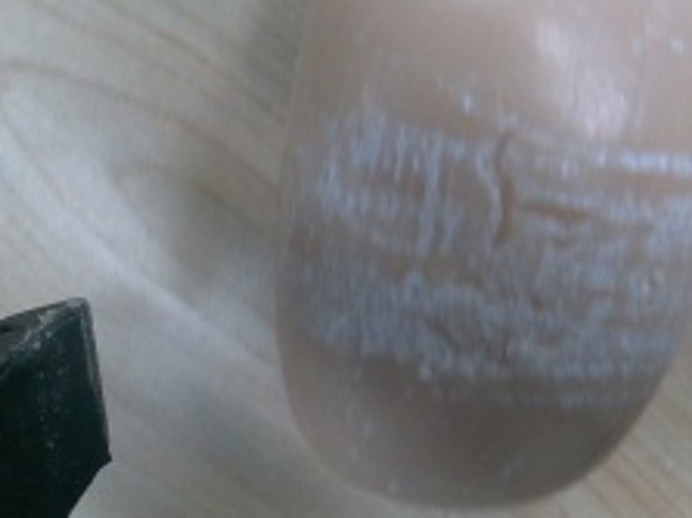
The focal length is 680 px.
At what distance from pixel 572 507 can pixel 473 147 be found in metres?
0.087

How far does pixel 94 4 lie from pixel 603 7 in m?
0.069

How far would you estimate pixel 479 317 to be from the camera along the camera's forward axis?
0.084 meters

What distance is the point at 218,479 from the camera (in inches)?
5.04

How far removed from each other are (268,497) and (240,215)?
0.056 m

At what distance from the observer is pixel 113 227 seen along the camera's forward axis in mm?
111

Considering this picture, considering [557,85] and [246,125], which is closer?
[557,85]

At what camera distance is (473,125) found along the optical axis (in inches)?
2.70

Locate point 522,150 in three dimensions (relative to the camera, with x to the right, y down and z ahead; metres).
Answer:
(0.020, -0.012, 0.075)

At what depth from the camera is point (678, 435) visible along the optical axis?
0.117m

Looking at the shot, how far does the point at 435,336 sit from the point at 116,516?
9.0 cm

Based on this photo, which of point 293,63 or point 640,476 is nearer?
point 293,63

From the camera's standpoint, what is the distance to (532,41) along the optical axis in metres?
0.068

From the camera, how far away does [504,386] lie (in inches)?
3.44

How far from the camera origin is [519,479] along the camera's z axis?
93 millimetres

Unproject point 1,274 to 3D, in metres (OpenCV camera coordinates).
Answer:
(-0.057, 0.003, 0.116)

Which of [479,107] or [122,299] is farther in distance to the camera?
[122,299]

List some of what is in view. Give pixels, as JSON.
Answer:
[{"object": "peach soap bar", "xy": [516, 221]}]
